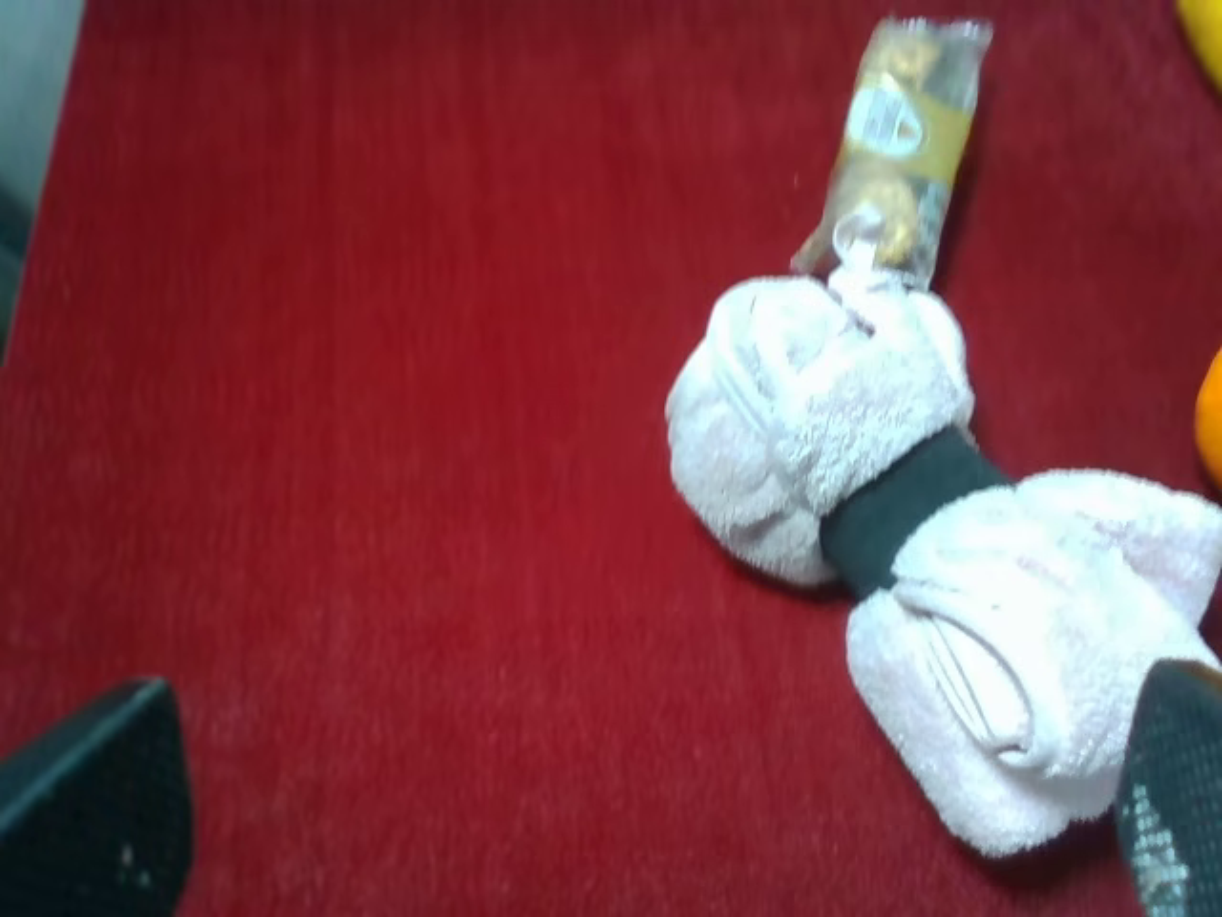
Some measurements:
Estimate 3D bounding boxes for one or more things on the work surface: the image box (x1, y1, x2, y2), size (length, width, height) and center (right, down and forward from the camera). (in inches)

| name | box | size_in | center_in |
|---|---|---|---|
| white towel | [666, 273, 974, 585] | [3.8, 3.1, 3.2] | [2.7, -0.3, 14.5] |

